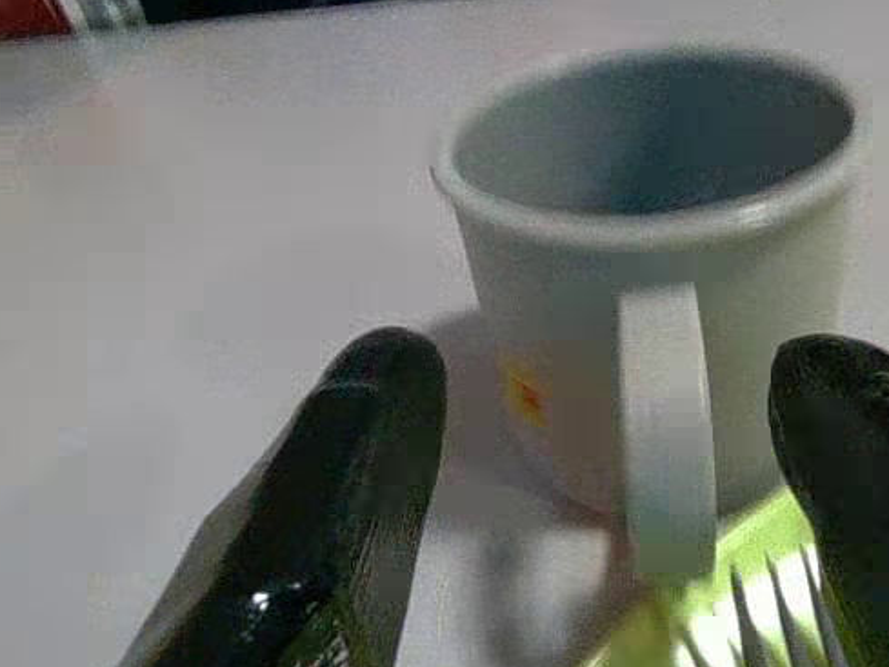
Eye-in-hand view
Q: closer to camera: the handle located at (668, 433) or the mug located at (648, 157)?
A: The handle is closest.
